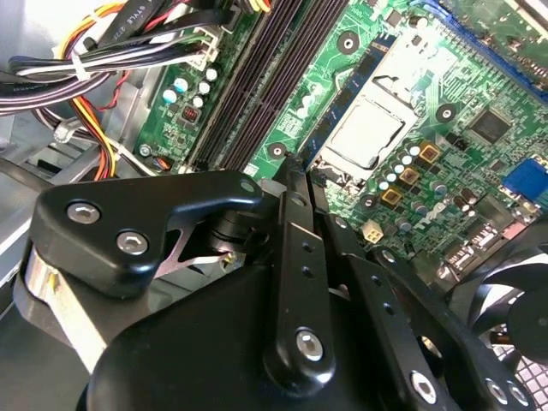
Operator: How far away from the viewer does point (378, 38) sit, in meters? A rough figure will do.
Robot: Around 0.18 meters.
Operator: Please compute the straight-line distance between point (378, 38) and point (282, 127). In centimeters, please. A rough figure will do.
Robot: approx 7 centimeters
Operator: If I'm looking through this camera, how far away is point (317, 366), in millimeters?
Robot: It's about 60 millimeters away.
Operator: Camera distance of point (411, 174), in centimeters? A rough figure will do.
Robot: About 22 centimeters.
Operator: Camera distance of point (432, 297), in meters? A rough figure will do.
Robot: Maybe 0.11 meters.
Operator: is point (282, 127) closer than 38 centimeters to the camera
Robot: yes
